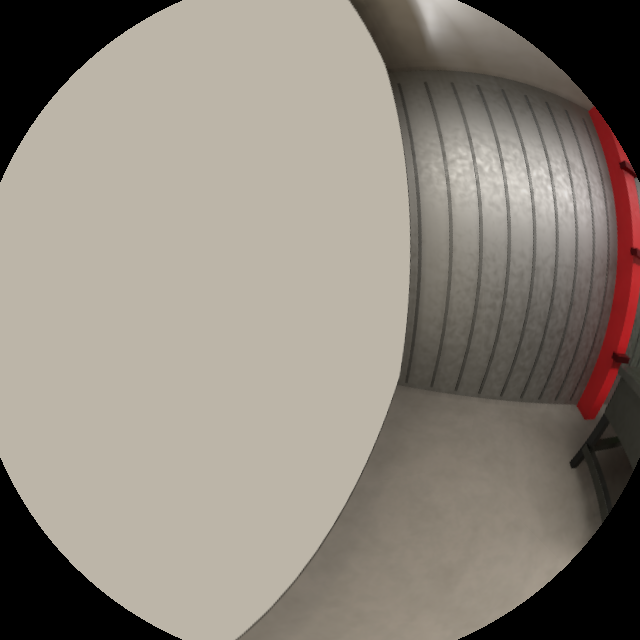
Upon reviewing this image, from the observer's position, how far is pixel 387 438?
1.271m

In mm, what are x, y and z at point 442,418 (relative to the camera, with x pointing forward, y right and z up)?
(1356, 982, -790)

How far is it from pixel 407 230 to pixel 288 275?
3.390 feet

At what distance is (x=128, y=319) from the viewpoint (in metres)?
0.064

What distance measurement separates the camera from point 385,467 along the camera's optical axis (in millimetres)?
1041

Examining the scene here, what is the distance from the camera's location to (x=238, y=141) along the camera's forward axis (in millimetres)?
93

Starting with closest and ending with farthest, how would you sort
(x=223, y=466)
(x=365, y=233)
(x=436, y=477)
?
(x=223, y=466) → (x=365, y=233) → (x=436, y=477)

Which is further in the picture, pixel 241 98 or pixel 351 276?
pixel 351 276

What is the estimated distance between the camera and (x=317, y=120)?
15.8cm

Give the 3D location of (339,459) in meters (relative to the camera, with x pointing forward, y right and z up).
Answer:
(0.374, 0.041, -0.295)

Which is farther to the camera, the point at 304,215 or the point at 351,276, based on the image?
the point at 351,276

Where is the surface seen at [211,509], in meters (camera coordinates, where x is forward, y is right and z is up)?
(0.099, -0.084, -0.147)

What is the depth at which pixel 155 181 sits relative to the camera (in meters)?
0.060

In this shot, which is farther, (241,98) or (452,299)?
(452,299)

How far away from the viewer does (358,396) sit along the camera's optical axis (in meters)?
0.414

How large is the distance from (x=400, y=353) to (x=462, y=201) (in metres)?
1.232

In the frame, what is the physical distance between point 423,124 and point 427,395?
7.748ft

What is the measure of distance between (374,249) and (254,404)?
1.158 feet

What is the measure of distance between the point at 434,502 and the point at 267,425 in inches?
50.52

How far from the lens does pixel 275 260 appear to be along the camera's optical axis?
148 mm

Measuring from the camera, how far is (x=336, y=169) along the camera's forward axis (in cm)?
21.1

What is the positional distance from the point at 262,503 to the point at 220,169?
0.288 m

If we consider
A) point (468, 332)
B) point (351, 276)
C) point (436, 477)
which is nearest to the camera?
point (351, 276)
